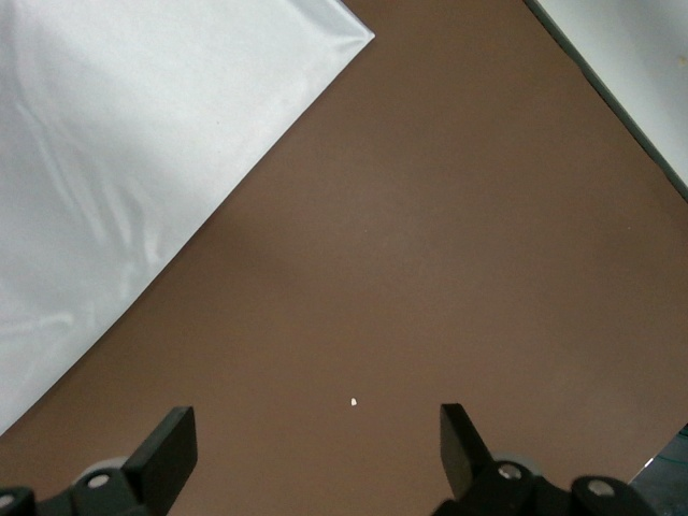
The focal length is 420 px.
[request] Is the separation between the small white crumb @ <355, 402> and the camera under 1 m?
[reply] yep
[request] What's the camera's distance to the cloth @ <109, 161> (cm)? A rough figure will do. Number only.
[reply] 47
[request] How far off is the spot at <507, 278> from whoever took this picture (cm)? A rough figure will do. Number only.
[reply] 57
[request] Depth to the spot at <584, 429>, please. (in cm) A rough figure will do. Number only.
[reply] 62
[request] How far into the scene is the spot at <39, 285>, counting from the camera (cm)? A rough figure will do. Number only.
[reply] 48
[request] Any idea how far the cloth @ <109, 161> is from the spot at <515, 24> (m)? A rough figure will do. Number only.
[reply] 0.52
